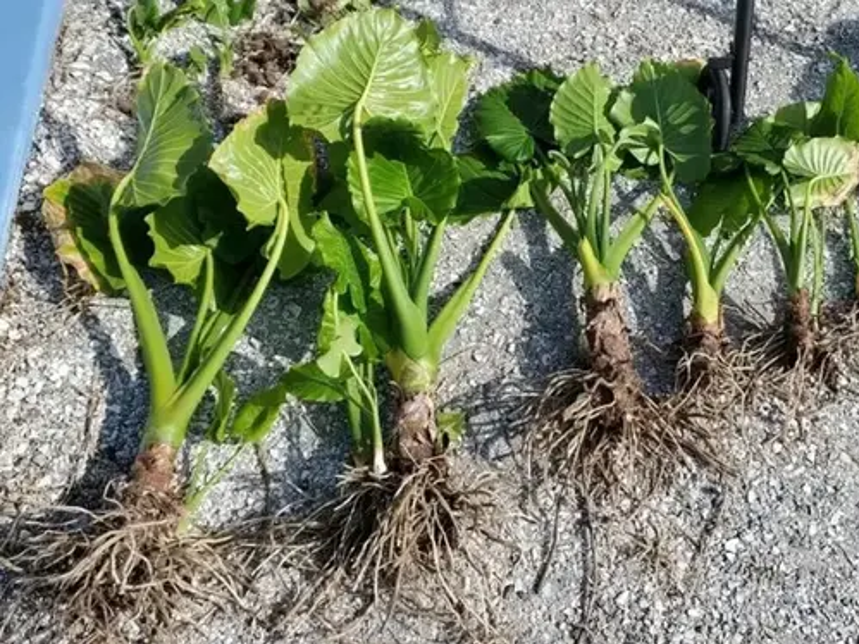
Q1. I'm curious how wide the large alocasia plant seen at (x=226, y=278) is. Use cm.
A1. Approximately 39.3 centimeters.

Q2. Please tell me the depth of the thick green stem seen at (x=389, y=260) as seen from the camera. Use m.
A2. Approximately 2.901 meters.

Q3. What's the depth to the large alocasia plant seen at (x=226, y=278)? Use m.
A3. Approximately 3.028 meters.

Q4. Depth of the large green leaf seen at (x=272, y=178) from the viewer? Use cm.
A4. Approximately 300.4 centimeters.

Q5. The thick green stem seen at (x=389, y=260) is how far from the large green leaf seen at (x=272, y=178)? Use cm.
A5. Approximately 25.3 centimeters.

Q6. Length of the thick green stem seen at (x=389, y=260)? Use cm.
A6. Approximately 38.5 centimeters.

